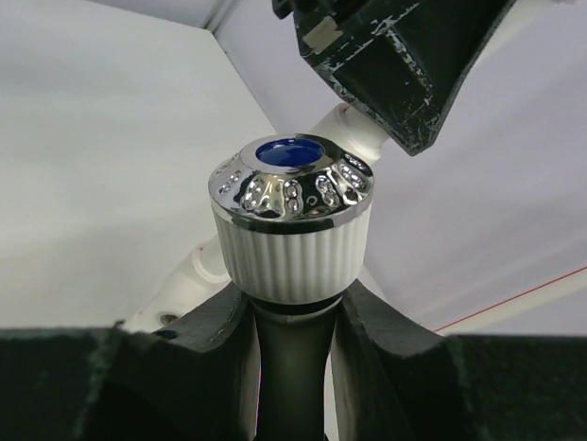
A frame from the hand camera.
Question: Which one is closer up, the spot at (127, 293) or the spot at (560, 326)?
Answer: The spot at (127, 293)

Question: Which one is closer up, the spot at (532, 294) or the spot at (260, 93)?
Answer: The spot at (532, 294)

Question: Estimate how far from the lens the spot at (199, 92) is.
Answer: 0.680 m

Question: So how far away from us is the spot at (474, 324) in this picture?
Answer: 0.676 m

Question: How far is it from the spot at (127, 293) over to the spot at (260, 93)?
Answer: 0.572 m

